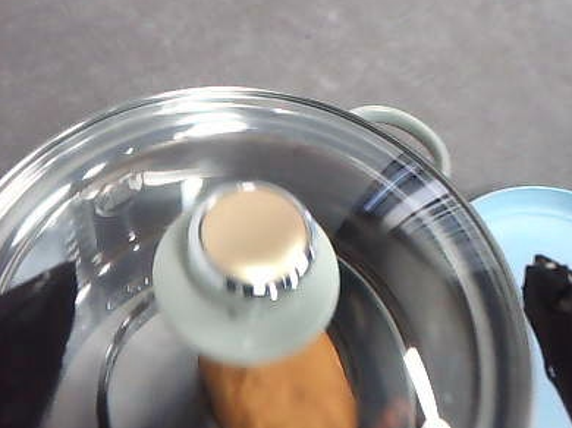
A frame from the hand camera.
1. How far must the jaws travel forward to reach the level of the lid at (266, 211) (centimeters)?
Along the tool axis, the lid at (266, 211) sits beyond the tool tip by 11 centimeters.
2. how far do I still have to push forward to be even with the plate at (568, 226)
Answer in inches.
The approach depth from the fingertips to the plate at (568, 226) is about 13 inches.
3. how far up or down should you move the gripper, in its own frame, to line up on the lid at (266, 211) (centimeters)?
In the gripper's own frame, the vertical correction needed to align with the lid at (266, 211) is 4 centimeters down.
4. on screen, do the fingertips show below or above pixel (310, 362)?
In the photo, the fingertips are above pixel (310, 362).
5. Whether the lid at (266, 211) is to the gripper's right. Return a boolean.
False
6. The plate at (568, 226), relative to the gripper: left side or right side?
The side of the gripper that the plate at (568, 226) is on is the right.
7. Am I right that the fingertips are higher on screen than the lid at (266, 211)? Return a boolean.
False.
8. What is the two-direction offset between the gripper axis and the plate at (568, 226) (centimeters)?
The sideways and vertical offset from the gripper's axis to the plate at (568, 226) is 20 centimeters to the right and 16 centimeters down.
